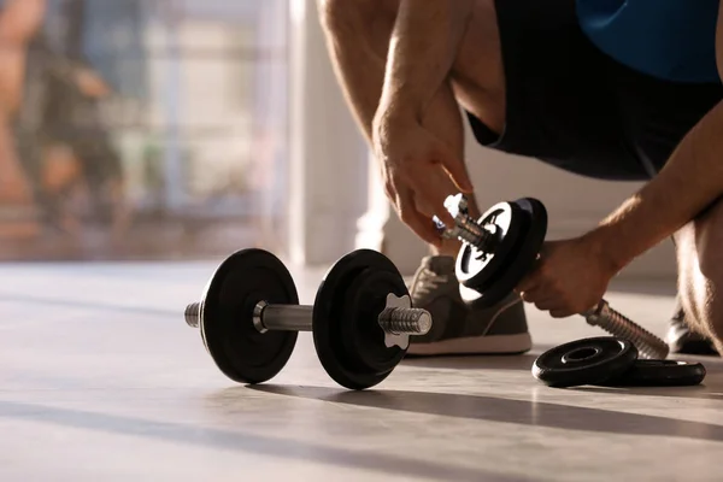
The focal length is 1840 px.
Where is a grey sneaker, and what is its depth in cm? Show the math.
Pixel: (464, 317)
Edges: (410, 288), (528, 350)
Size in the image = sqrt((528 - 410)^2 + (350 - 288)^2) = 133 px
True size ≈ 20.3 cm
Depth = focal length * true size / size in the image = 1840 * 20.3 / 133 = 280.8 cm
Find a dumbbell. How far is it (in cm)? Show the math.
Pixel: (334, 321)
Edges: (184, 313), (430, 321)
Size in the image = sqrt((430 - 184)^2 + (321 - 313)^2) = 246 px
True size ≈ 31.6 cm
Depth = focal length * true size / size in the image = 1840 * 31.6 / 246 = 236.4 cm
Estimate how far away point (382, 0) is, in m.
2.91
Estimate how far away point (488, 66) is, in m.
2.89
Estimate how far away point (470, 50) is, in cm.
288.3
